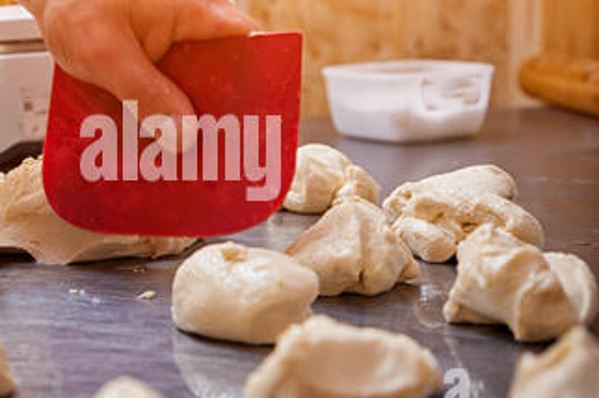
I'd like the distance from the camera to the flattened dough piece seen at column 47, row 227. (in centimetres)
81.1
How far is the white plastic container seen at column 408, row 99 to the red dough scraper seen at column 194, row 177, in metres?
0.386
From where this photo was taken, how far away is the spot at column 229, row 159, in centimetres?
74.9
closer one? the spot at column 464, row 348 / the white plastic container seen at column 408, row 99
spot at column 464, row 348
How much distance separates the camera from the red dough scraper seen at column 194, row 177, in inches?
30.0
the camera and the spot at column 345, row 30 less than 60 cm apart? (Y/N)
N
